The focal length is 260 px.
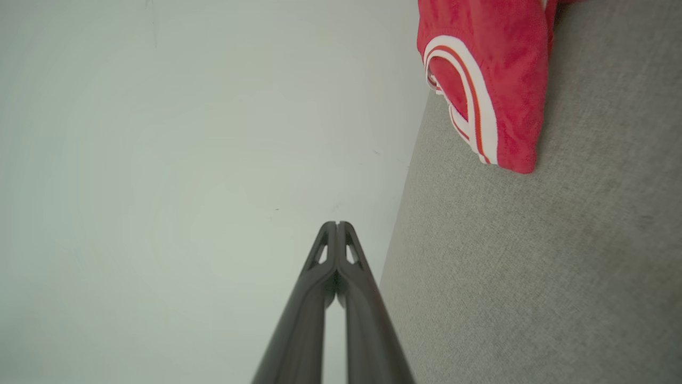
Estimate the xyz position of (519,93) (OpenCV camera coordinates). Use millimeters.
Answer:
(91, -50, 130)

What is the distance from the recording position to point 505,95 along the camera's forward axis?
0.448ft

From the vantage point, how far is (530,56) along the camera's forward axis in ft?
0.399

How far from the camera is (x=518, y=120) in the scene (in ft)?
0.448

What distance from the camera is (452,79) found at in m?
0.176

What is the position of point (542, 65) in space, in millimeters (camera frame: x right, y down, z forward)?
(98, -61, 123)

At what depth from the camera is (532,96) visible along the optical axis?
0.129 m

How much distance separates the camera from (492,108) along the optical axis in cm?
14.7

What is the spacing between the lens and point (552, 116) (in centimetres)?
14.2

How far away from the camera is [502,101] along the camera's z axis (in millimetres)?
139

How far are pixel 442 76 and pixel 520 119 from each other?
6.9cm

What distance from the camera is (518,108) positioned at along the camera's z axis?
0.134m

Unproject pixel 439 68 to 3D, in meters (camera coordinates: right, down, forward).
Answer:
(0.072, -0.089, 0.188)
